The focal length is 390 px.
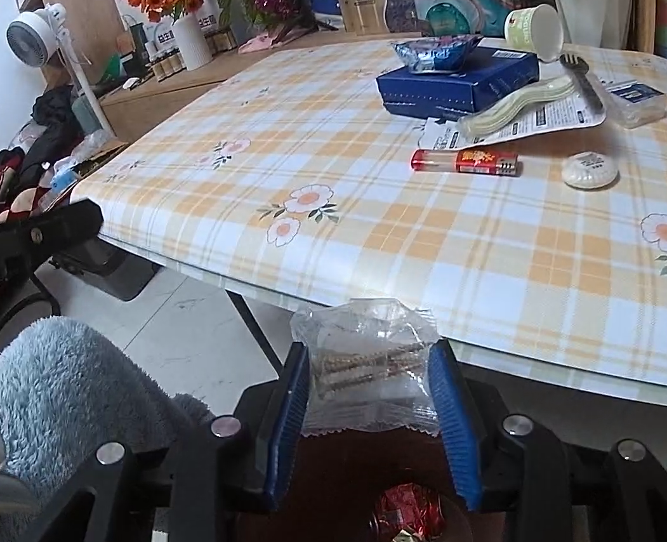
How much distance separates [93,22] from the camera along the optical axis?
1.416m

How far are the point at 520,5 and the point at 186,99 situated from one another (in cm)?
100.1

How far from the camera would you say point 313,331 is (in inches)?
5.30

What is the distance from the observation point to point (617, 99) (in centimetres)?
27.4

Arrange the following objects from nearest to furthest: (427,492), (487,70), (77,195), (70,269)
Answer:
(487,70), (427,492), (77,195), (70,269)

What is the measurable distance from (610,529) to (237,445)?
7.9 centimetres

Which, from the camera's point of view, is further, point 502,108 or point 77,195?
point 77,195

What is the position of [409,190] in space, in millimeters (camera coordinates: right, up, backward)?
(56, 60, -284)

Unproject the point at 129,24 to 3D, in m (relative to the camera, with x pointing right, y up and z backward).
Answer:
(-1.097, 1.248, -1.525)

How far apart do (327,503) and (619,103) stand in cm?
55.3

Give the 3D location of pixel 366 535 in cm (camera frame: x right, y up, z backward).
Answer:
(3.5, -35.2, -43.1)

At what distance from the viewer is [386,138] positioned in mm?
351

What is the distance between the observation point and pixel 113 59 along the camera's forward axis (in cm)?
143.9

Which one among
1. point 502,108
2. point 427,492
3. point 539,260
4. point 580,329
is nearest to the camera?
point 580,329

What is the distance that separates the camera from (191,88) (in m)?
1.061

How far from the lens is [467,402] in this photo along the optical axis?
8.6 centimetres

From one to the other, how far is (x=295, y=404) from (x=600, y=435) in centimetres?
66.6

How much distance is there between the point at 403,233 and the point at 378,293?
0.045m

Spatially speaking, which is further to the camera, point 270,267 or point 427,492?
point 427,492

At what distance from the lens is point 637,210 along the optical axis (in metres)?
0.209

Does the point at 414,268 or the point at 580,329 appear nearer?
the point at 580,329

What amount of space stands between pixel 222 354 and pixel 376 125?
668 millimetres

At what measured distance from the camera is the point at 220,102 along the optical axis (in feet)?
1.936
